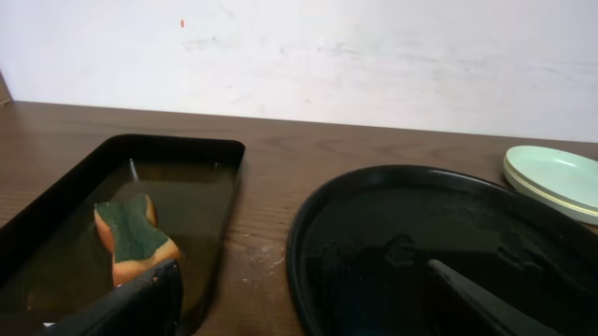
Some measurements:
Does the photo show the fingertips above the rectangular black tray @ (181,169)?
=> no
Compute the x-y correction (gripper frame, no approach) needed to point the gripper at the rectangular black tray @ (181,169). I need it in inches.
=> 6.6 left, 4.6 down
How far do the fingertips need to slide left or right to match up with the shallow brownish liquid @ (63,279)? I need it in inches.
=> 8.2 left
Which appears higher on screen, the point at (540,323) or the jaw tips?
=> the jaw tips
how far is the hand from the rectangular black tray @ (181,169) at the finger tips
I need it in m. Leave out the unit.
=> 0.371
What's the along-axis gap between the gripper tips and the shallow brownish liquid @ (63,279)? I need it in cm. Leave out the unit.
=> 12.2
